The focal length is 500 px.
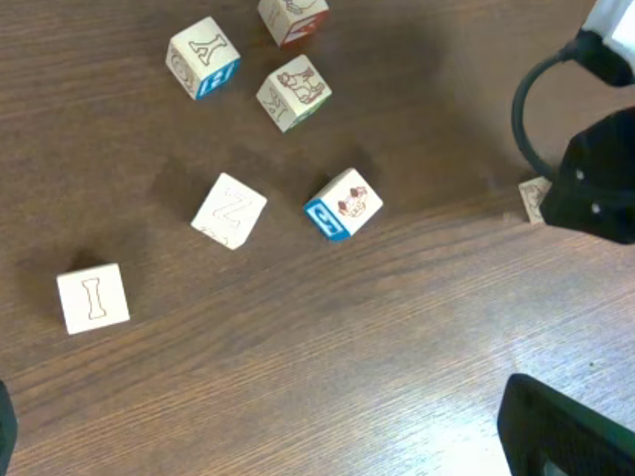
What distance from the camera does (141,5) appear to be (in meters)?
0.303

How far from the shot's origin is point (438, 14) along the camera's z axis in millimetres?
387

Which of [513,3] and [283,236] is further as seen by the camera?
[513,3]

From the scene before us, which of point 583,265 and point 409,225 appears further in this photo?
point 583,265

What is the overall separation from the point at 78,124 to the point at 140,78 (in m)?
0.048

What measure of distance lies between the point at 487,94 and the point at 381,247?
15.4 cm

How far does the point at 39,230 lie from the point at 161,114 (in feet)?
0.328

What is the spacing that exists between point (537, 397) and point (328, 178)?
25.3 cm

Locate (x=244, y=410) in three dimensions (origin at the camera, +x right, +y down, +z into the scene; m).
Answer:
(-0.043, 0.100, 0.287)

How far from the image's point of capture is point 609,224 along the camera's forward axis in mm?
295

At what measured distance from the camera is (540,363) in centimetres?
36.8

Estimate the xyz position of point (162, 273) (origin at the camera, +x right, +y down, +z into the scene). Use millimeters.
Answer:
(-90, 21, 282)

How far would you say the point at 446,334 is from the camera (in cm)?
34.4

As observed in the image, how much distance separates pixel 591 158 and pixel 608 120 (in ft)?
0.071

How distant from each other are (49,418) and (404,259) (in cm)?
23.4

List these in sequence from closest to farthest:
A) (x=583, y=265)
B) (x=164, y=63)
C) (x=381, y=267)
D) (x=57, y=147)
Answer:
(x=57, y=147), (x=164, y=63), (x=381, y=267), (x=583, y=265)

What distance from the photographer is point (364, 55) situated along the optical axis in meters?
0.357

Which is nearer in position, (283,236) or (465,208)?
(283,236)

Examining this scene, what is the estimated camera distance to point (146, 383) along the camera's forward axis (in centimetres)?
27.0

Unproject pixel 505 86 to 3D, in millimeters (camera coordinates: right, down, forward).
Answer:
(144, -117, 399)

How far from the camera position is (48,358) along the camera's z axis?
253 millimetres

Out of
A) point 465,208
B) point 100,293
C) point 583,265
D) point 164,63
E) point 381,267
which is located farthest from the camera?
point 583,265

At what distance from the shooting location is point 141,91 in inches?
11.58
